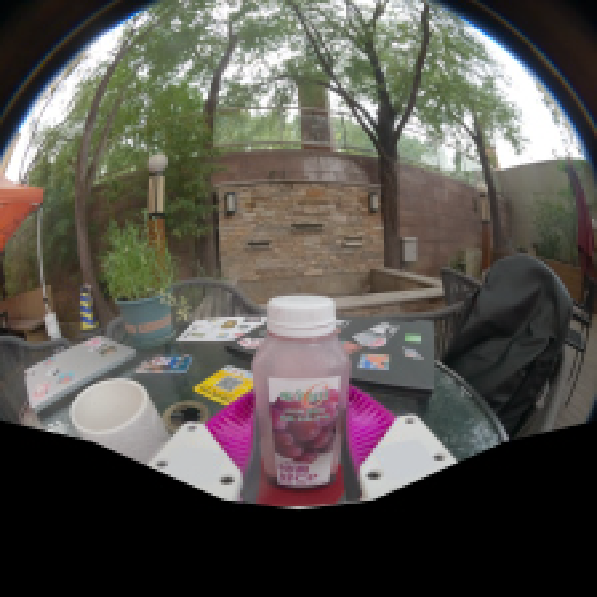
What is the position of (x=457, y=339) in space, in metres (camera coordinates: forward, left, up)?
(0.430, -0.353, -0.096)

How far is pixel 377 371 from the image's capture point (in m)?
0.300

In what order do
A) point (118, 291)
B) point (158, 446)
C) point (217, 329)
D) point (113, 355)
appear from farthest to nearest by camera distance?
point (217, 329), point (118, 291), point (113, 355), point (158, 446)

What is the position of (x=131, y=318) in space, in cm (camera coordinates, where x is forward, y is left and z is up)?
(40.7, 36.5, -4.6)

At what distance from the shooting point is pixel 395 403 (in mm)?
256

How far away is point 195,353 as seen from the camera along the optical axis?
426mm

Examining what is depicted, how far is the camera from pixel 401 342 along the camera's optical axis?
0.378 m

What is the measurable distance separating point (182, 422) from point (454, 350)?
1.765 ft

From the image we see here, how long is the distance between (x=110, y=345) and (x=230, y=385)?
1.113 feet

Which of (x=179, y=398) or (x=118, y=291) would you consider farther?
(x=118, y=291)

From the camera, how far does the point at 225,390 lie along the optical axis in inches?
12.08

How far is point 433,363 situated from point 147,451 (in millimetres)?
365

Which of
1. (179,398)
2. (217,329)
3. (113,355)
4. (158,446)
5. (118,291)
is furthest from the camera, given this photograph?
(217,329)

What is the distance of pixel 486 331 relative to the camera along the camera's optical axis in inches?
14.28

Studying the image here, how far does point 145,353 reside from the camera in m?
0.407

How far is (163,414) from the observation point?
0.238 meters

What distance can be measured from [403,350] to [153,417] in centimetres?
35.7

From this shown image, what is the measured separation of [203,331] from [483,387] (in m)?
0.633

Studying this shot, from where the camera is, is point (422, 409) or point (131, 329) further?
point (131, 329)

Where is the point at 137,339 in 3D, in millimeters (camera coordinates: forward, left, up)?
(423, 366, -96)

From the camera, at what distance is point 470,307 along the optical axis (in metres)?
0.434

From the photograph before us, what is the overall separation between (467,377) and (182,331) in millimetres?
674

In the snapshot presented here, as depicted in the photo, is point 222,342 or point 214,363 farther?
point 222,342
